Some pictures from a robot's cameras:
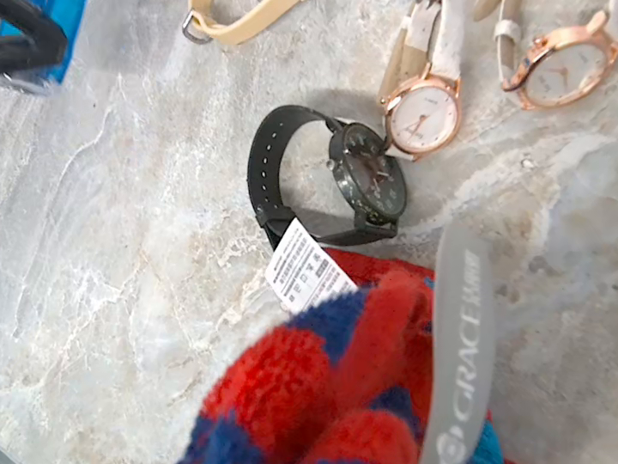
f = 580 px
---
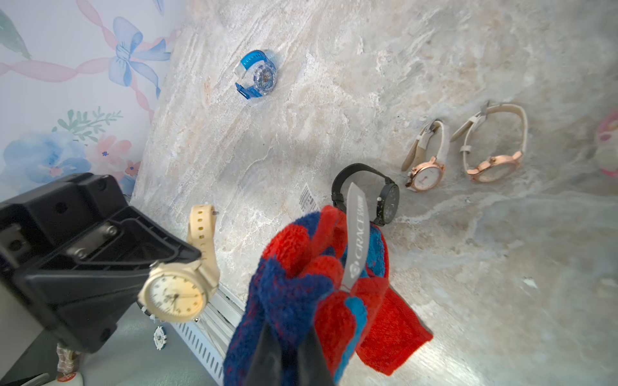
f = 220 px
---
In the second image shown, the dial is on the left.
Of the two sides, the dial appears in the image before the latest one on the right.
